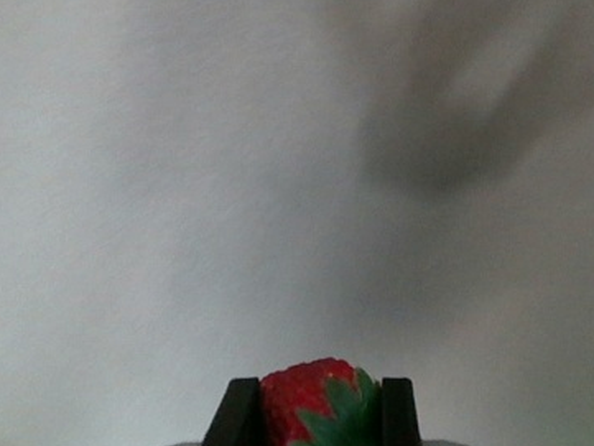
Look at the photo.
How distant is the point at (489, 357) from the red strawberry at (321, 427)? No need to be exact.
=> approx. 5 inches
Let me check the distance from the point at (316, 313) to the point at (37, 385). No need to be exact.
=> approx. 6 inches
The point at (316, 313) is it farther from camera than the red strawberry at (321, 427)?
=> yes
